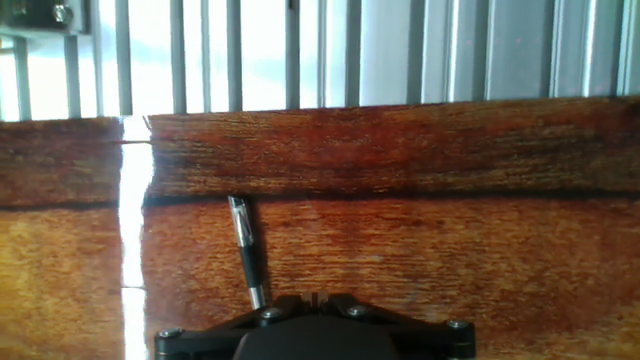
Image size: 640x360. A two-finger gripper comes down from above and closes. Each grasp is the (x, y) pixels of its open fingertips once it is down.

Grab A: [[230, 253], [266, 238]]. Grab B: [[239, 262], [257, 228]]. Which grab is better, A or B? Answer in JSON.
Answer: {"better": "A", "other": "slips"}

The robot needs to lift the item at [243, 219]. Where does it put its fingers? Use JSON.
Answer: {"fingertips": [[227, 250], [270, 243]]}

